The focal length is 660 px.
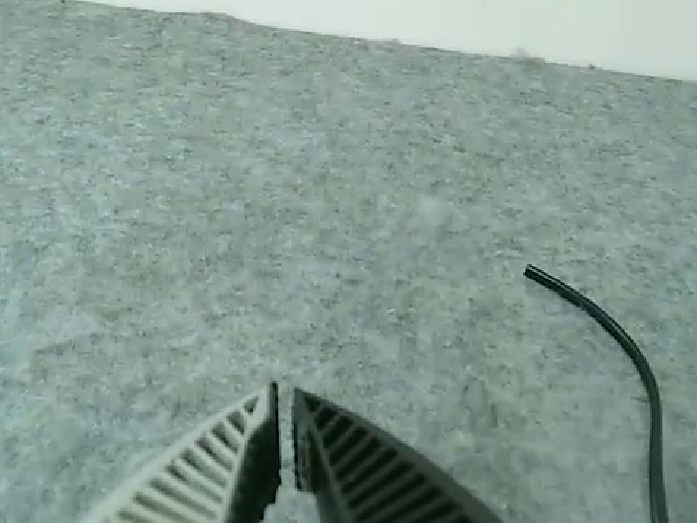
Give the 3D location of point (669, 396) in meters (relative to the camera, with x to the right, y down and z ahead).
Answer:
(0.115, 0.048, 0.234)

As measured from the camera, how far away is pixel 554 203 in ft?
1.010

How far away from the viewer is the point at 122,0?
399 mm

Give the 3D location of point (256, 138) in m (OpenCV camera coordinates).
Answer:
(-0.044, -0.059, 0.319)

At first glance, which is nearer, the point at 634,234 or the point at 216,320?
the point at 216,320

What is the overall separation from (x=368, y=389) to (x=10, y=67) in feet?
0.832

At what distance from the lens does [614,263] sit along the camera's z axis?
28.2 cm

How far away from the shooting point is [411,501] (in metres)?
0.091

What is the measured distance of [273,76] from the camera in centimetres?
36.1

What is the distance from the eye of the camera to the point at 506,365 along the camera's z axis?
9.25 inches

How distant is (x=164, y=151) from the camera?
0.303m

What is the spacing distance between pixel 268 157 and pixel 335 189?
37 millimetres

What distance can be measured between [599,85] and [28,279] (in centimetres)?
32.7

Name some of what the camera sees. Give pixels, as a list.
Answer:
- curved cable (633, 348)

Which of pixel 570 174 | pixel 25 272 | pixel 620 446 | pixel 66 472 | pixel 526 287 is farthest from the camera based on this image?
pixel 570 174

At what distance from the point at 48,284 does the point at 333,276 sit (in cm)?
10.4

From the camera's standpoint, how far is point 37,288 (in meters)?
0.236

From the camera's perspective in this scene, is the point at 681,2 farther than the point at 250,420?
Yes
